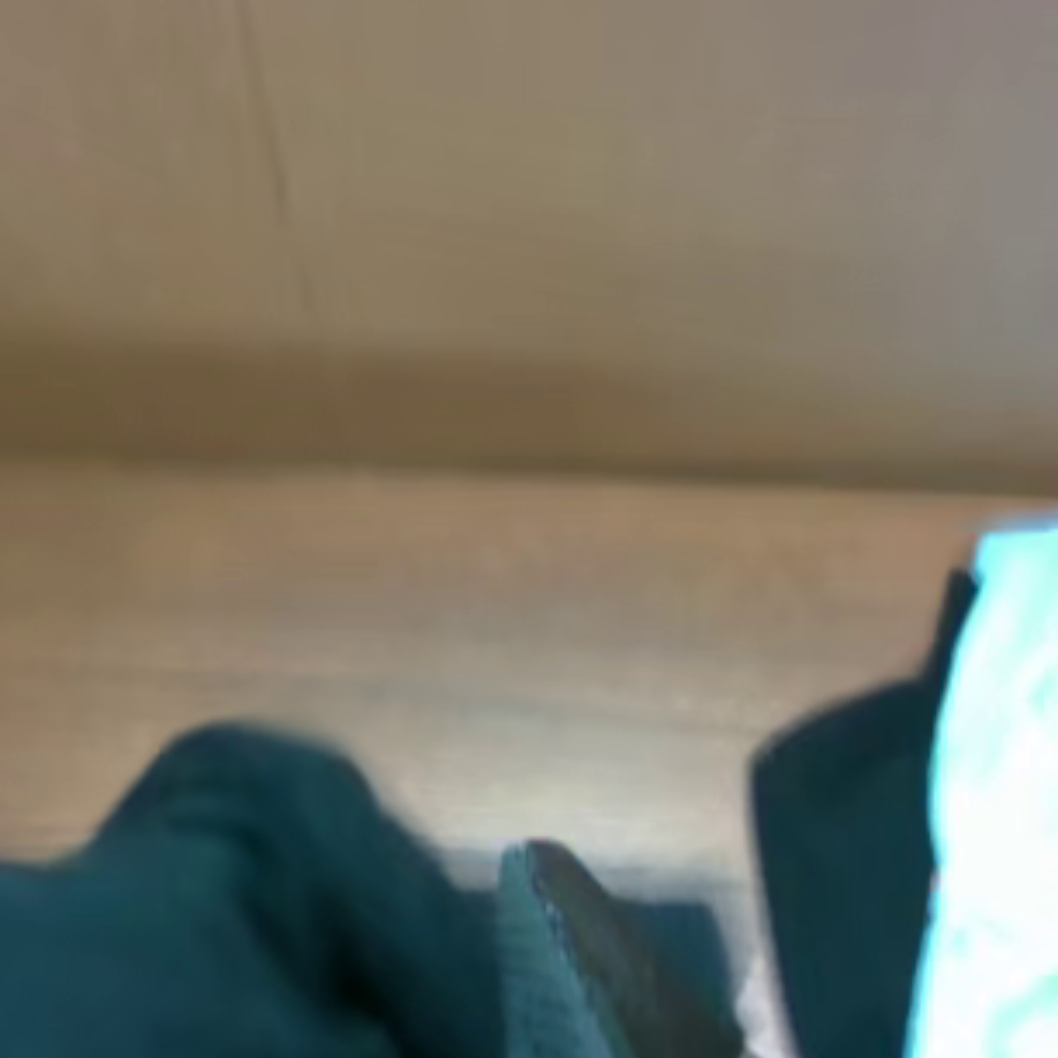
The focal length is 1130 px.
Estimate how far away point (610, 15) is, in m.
0.448
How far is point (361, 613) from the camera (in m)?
0.702
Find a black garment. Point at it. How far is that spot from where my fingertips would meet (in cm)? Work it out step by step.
Where the fingertips would meet: at (367, 898), depth ≈ 9.5 cm
Black garment: at (838, 772), depth ≈ 59.2 cm
Ahead = object depth − fingertip depth = 59.2 − 9.5 = 49.7 cm
Right of the fingertips ≈ 24.8 cm
Down from the fingertips ≈ 11.7 cm
Distance = √(ahead² + right² + down²) = √(49.7² + 24.8² + 11.7²) = 56.8 cm
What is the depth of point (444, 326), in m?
0.631
